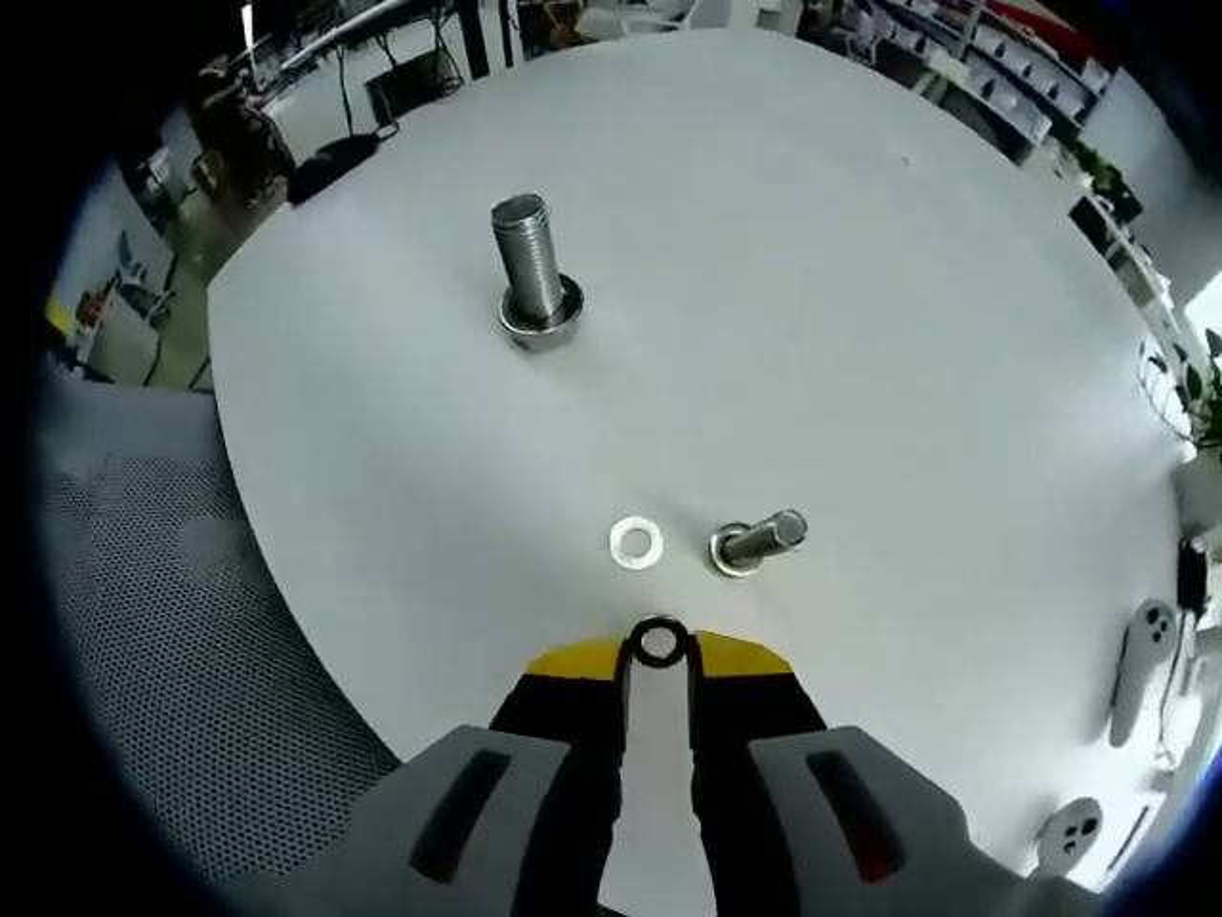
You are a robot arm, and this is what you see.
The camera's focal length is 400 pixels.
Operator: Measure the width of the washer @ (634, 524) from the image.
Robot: About 1.9 centimetres
